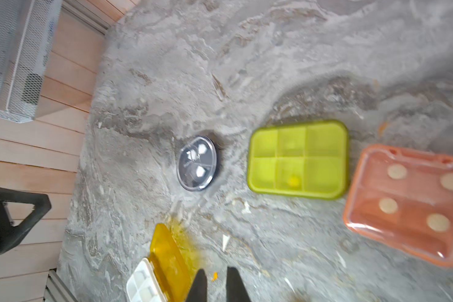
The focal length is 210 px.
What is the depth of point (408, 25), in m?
0.183
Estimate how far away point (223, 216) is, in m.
0.269
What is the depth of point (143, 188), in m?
0.388
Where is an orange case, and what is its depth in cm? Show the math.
Position in the image: (416, 201)
Edge pixels: (399, 249), (429, 153)
Size in pixels = √((429 - 399)² + (249 - 153)²) = 101 px
Real size ≈ 6.9 cm
Distance from the camera = focal length · real size / size in pixels = 210 · 6.9 / 101 = 14.3 cm
